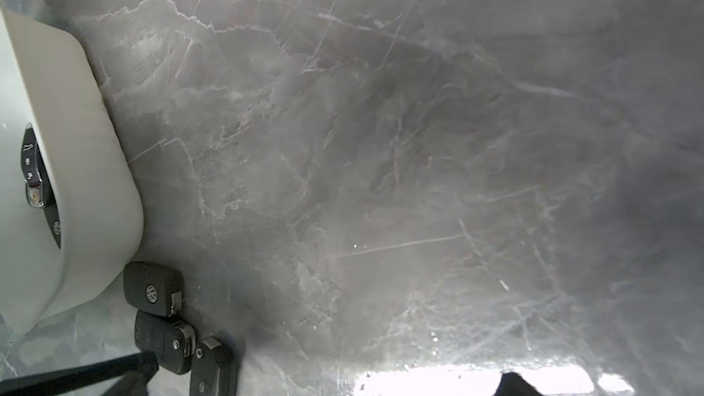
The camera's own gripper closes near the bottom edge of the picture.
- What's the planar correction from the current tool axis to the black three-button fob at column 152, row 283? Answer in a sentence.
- In the gripper's own frame, pointing the fingers straight at the black three-button fob at column 152, row 283 calls for a shift of 11.7 centimeters to the left and 8.8 centimeters down.
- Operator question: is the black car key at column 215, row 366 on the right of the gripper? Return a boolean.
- false
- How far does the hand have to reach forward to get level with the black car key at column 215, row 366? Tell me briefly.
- 9.4 centimeters in the pointing direction.
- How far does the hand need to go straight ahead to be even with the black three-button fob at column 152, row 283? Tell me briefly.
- Approximately 14.5 centimeters.
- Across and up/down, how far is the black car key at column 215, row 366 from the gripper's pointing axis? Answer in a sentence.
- To center the black car key at column 215, row 366 on the tool axis, the gripper moves 6.0 centimeters to the left and 10.8 centimeters down.
